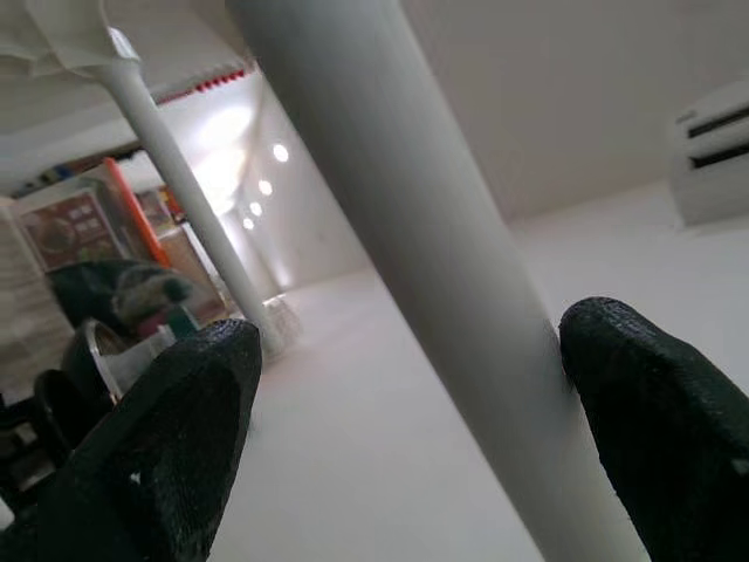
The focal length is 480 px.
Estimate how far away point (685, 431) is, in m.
0.06
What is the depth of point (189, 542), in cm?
7.0
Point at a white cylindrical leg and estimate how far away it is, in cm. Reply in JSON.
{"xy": [342, 61], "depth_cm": 6.7}
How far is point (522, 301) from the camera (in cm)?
8.7
